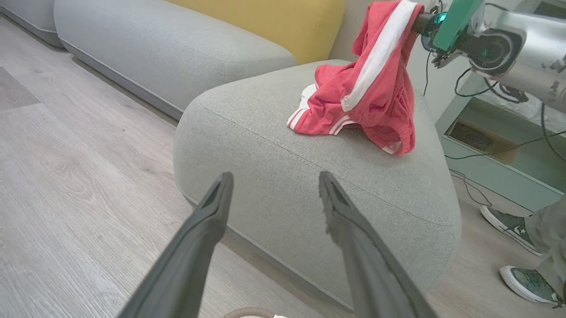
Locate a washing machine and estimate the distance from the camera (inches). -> This image doesn't seem to have a washing machine in it.
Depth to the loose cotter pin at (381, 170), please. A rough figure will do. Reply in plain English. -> I can't tell, because I don't see any loose cotter pin.
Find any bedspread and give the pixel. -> The camera can't see the bedspread from here.
Relative to the camera, is the point at (293, 43) farther off than the grey-green seat at (247, 128)? True or false? -> true
